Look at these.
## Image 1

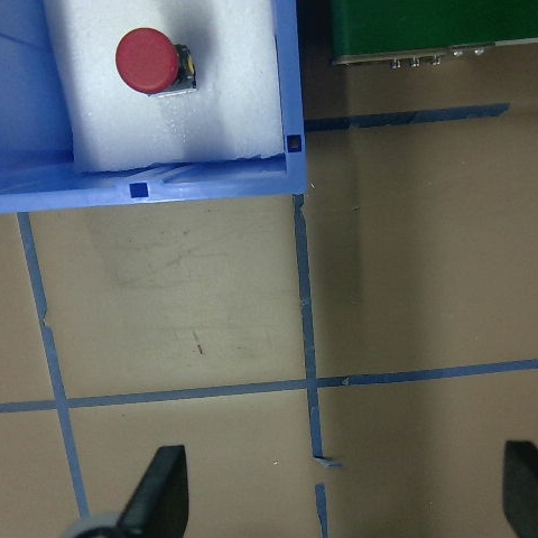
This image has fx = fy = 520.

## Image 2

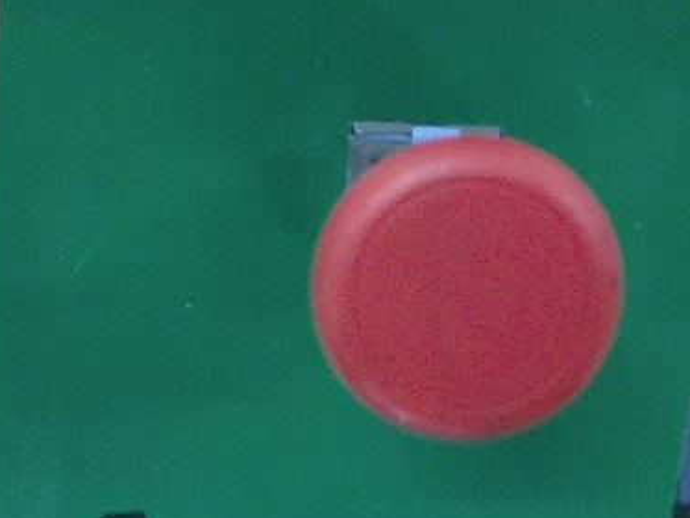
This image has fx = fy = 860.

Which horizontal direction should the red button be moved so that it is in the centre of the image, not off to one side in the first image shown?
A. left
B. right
B. right
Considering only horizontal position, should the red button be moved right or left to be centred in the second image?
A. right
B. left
B. left
